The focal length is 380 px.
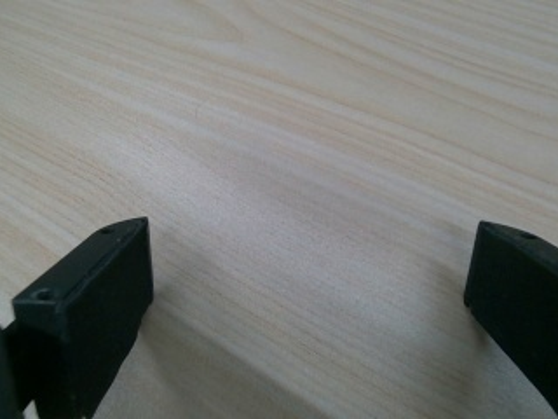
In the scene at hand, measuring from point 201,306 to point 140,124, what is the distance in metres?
0.068

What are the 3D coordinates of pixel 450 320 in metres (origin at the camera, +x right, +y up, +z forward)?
(0.045, -0.029, 0.100)

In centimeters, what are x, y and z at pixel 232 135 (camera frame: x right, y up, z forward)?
(-1.6, 2.5, 12.8)

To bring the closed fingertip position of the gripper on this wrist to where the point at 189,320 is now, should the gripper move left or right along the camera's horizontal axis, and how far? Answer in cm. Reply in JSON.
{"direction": "left", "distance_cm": 3.0}

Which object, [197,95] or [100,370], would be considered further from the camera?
[197,95]

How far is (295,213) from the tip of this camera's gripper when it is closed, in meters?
0.006

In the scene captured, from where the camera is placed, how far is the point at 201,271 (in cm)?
10.5

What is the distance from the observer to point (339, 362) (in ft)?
0.312

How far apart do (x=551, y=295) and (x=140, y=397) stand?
8.9 centimetres

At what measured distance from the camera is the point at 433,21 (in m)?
0.157

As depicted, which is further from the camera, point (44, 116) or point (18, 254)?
point (44, 116)

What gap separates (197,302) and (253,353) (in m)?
0.020

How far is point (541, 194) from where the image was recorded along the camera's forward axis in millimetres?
119

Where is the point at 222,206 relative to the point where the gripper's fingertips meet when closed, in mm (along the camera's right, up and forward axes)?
(-24, 7, 2)

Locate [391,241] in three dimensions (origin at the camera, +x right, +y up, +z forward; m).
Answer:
(0.033, -0.009, 0.111)

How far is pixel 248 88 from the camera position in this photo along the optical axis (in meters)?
0.138

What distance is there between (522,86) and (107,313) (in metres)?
0.154

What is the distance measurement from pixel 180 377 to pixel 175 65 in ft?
0.360

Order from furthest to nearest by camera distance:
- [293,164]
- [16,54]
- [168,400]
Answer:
[16,54], [293,164], [168,400]

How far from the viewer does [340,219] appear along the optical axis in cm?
11.4

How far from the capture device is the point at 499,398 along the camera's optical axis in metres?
0.092

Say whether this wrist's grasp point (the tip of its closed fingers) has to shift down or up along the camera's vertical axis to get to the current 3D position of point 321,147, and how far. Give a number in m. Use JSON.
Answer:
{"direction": "up", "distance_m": 0.027}

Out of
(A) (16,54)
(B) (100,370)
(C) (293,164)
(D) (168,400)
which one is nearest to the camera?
(B) (100,370)

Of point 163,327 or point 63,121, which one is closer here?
point 163,327

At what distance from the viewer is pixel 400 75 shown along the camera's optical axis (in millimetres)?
142

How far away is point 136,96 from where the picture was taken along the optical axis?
0.135m

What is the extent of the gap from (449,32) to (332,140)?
0.076m
